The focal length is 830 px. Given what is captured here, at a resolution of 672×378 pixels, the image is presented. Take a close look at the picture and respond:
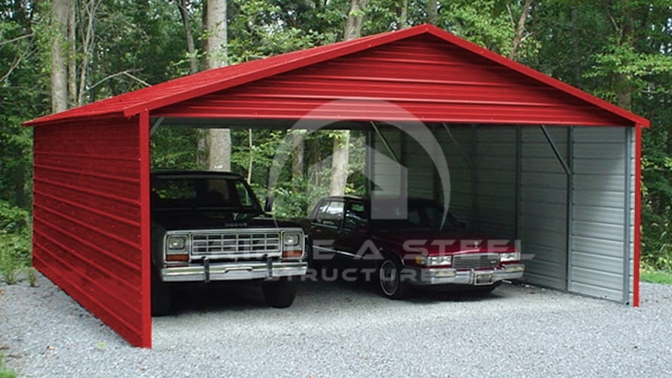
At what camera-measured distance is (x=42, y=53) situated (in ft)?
72.8

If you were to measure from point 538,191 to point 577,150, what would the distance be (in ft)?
3.63

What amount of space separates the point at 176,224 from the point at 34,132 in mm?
7029

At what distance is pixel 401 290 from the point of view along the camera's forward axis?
12.2 metres

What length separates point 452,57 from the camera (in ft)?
36.0

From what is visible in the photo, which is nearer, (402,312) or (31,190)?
(402,312)

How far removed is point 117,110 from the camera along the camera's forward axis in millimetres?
9148

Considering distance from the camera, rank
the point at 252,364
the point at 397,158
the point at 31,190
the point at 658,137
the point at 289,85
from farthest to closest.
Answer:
the point at 31,190 → the point at 658,137 → the point at 397,158 → the point at 289,85 → the point at 252,364

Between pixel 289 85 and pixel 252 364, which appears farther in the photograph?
pixel 289 85

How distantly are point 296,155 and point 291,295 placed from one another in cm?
1847

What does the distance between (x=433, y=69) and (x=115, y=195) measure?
433cm

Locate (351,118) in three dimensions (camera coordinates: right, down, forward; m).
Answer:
(0.19, -0.86, 10.12)

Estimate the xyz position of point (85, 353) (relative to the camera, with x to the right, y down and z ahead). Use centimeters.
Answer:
(-262, 172, 872)

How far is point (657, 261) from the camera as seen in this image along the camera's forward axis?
20859mm

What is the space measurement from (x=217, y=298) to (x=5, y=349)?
4.02 meters

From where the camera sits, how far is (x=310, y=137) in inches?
1168

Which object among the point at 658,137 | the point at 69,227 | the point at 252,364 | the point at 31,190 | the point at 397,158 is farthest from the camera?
the point at 31,190

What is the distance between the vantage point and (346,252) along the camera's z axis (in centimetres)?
1350

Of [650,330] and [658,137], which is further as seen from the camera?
[658,137]

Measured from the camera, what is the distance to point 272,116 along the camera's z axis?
9.73 metres

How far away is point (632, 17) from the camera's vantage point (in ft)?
79.0

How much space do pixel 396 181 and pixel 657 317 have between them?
23.7 ft

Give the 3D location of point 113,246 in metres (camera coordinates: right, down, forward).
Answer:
(-2.69, 0.70, 10.07)
